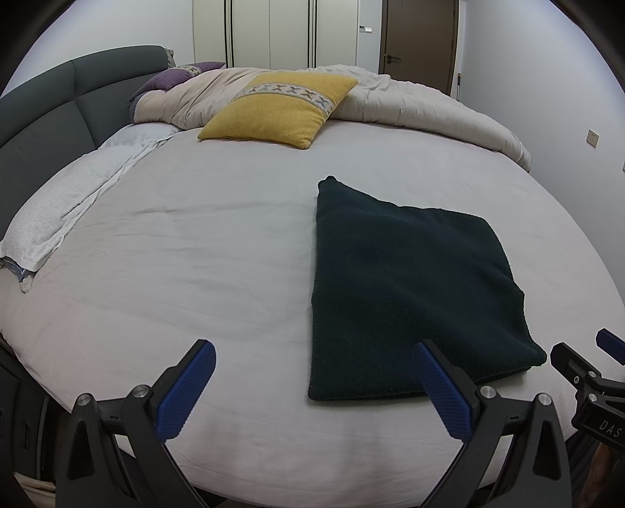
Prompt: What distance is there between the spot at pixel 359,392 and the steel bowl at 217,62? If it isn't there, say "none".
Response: none

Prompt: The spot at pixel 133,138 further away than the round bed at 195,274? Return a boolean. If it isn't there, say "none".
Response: True

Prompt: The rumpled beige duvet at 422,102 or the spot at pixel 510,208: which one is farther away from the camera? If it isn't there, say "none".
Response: the rumpled beige duvet at 422,102

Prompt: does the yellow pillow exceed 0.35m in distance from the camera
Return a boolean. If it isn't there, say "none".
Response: True

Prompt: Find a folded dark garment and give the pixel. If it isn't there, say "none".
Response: 410,297

